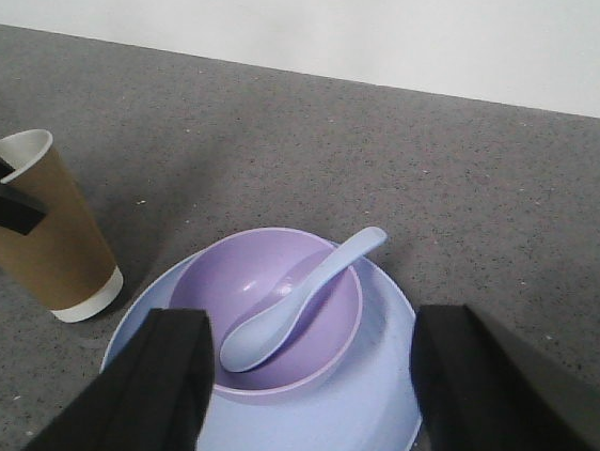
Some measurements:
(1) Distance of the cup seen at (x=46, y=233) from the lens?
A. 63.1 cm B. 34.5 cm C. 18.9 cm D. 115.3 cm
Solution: B
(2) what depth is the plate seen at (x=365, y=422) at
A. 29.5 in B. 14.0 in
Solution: B
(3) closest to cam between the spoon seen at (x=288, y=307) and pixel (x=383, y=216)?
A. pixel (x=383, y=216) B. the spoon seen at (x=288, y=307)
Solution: B
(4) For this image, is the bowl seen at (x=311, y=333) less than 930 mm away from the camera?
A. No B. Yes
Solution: B
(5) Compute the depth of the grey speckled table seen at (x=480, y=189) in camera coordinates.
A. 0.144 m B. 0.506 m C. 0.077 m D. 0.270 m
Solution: B
